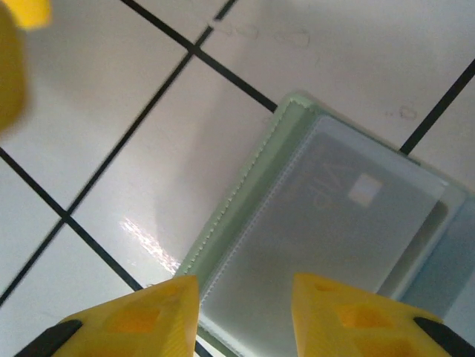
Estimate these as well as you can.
Operator check: the credit card seen at (349, 201) left or right of TCP?
Answer: Right.
Find the depth of the credit card seen at (349, 201). Use centimeters.
Answer: 10.8 centimeters.
How far up or down in the gripper frame must the TCP shift to be aligned with the credit card seen at (349, 201)? Use centimeters.
Answer: 1.8 centimeters up.
